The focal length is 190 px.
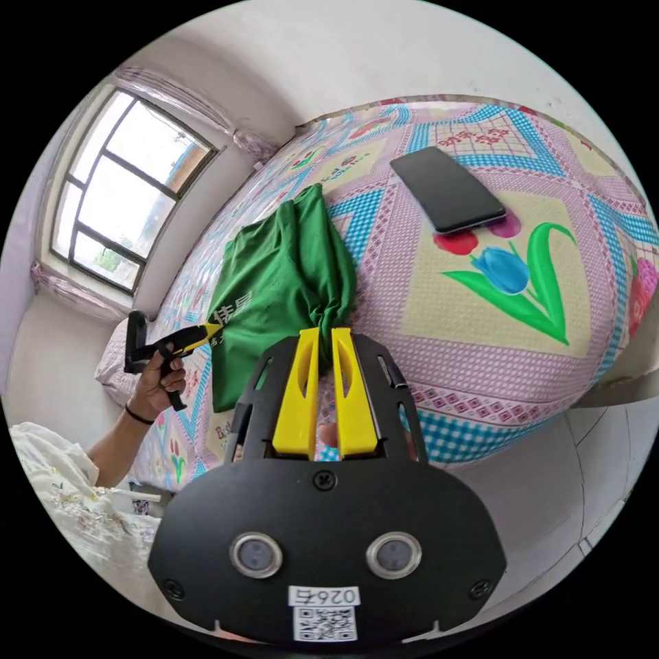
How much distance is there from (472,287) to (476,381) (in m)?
0.091

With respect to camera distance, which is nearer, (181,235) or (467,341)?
(467,341)

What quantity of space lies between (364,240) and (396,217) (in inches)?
2.23

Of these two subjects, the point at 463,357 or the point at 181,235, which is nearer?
the point at 463,357

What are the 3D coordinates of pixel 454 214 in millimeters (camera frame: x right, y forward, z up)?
(143, 171, 140)

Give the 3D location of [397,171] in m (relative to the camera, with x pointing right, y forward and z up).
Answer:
(0.105, 0.231, 0.258)

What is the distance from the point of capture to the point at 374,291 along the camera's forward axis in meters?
0.221

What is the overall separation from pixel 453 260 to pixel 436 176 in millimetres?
143

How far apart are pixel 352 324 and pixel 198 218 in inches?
89.71

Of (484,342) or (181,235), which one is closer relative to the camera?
(484,342)

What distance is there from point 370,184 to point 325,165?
253mm

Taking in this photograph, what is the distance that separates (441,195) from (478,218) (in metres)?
0.060

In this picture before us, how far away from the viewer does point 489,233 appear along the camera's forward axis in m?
0.156

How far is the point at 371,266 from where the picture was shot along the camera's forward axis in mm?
231

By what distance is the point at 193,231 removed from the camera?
1.625 meters

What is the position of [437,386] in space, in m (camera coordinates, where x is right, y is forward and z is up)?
(0.098, 0.159, -0.047)

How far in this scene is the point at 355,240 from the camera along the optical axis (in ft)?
0.839

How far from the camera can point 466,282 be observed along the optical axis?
0.538 ft

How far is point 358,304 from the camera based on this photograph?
0.227m

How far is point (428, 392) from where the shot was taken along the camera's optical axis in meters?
0.162

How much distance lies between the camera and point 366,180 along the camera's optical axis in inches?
11.04
